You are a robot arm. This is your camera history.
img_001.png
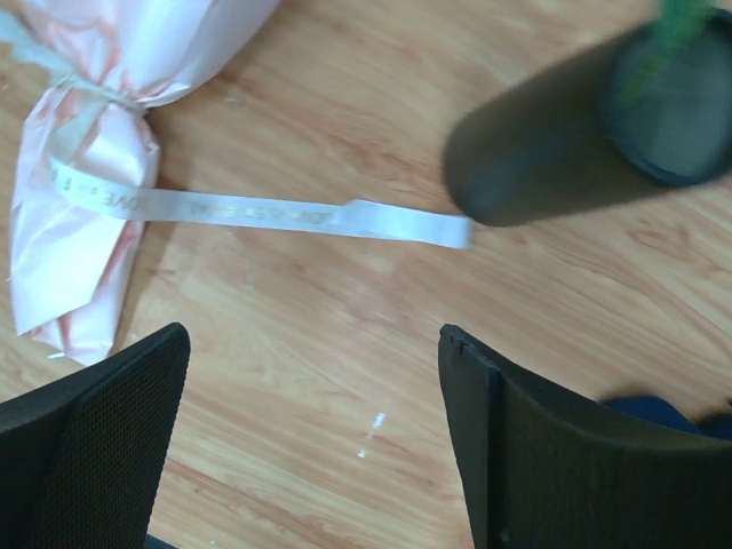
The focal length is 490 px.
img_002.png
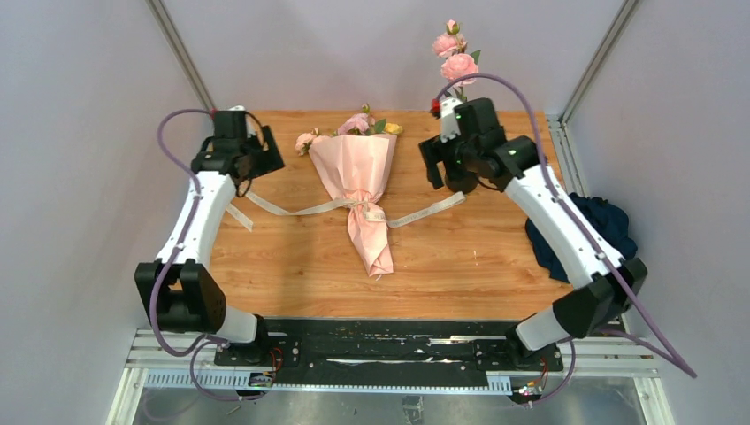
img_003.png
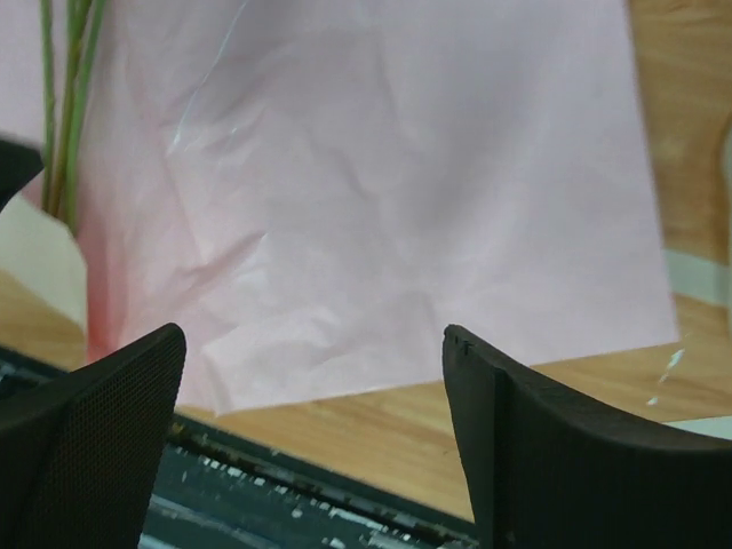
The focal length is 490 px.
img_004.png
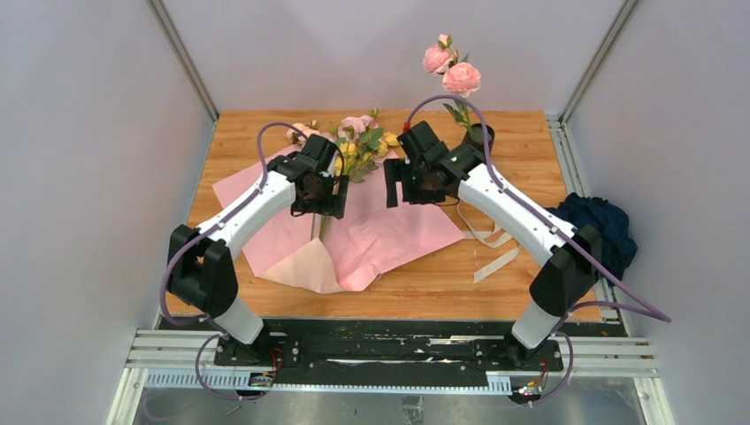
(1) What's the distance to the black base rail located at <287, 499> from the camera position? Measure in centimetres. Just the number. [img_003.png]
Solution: 41
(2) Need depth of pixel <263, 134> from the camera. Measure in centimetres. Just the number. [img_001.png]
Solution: 39
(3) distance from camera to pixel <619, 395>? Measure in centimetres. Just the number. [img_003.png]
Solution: 33
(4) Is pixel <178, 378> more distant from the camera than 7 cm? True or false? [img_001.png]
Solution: True.
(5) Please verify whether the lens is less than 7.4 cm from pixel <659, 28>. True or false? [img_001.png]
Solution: False.
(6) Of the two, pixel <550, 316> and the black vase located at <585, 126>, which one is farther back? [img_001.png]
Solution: pixel <550, 316>
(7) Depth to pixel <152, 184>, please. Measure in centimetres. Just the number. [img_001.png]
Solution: 35
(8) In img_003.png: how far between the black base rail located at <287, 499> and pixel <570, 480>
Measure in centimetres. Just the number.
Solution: 39
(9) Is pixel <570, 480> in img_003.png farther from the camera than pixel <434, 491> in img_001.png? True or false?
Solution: False.
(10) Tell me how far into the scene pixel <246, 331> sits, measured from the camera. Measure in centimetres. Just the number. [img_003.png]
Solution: 33
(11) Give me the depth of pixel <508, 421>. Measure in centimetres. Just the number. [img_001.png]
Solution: 9
